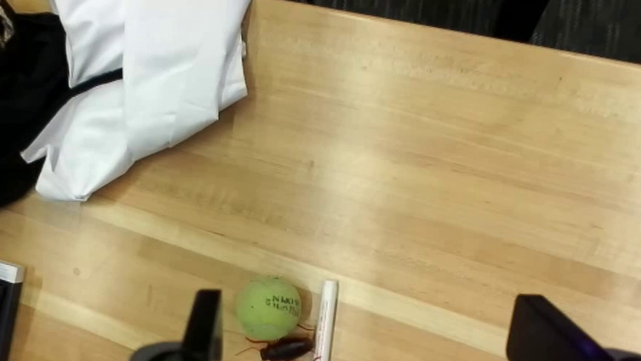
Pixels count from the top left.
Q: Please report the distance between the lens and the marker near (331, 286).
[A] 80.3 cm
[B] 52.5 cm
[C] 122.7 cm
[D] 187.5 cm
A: [B]
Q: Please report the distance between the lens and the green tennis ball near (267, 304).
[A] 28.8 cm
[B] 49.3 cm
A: [B]
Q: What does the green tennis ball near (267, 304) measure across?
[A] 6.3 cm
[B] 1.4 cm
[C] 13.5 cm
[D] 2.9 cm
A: [A]
